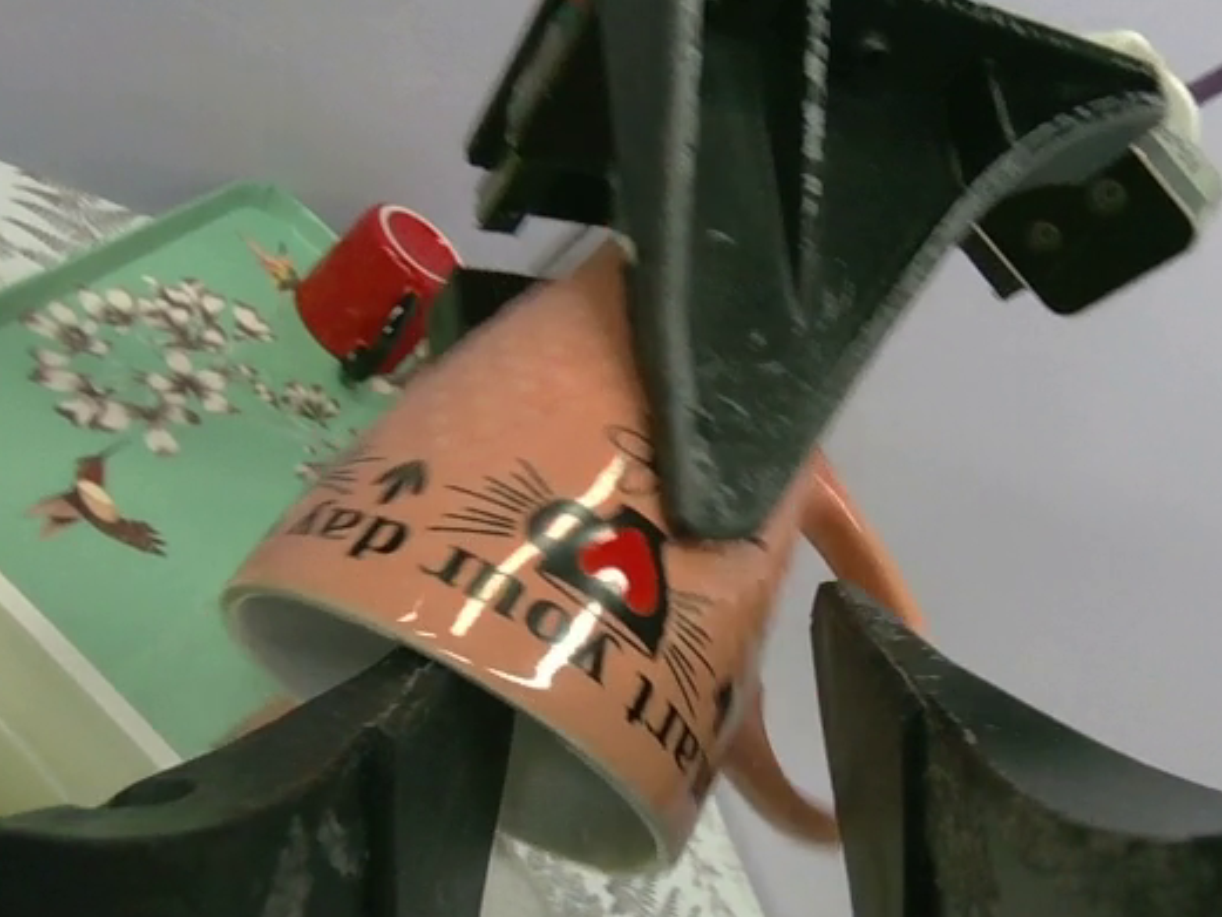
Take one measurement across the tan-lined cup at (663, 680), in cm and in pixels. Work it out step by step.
Real size ≈ 8.5 cm
Endpoints: (393, 410), (822, 840)
Apparent size = √((822 - 393)² + (840 - 410)²) = 607 px
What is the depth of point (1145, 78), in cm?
16.9
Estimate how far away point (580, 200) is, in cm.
21.6
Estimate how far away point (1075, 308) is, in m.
0.245
